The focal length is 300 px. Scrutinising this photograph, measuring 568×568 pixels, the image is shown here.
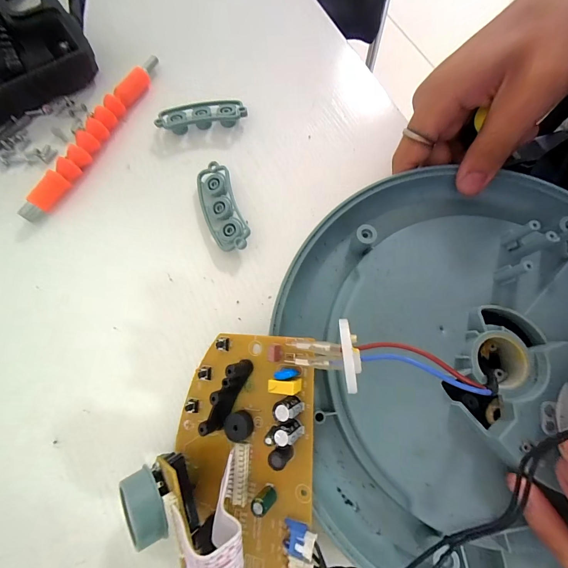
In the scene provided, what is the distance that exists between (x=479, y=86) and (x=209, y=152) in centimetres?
18.5

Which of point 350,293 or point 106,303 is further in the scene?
point 106,303

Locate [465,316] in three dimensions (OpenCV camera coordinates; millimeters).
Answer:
(105, 19, 174)

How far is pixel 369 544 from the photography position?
0.500ft

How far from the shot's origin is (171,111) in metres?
0.24

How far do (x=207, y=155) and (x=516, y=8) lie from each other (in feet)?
0.69

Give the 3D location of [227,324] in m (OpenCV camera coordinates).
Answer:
(-0.038, 0.027, 0.204)

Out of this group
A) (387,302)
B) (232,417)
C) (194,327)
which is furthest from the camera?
(194,327)

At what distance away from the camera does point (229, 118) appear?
0.792 ft

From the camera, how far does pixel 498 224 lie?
0.621 feet

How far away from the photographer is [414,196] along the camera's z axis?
204mm

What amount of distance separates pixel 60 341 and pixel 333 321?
0.18 m

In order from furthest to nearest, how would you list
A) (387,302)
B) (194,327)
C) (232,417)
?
(194,327)
(387,302)
(232,417)

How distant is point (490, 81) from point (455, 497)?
22.2 centimetres

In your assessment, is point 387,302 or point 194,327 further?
point 194,327

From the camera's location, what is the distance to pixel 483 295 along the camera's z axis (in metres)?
0.18

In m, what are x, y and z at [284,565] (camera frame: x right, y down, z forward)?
(0.000, 0.131, 0.140)

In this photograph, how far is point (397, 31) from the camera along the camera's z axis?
1.18 meters

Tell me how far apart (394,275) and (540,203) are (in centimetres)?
11.3

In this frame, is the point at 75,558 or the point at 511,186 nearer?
the point at 75,558

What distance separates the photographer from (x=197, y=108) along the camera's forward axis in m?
0.25

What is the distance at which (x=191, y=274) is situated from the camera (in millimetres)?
213

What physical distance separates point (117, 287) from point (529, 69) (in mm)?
272
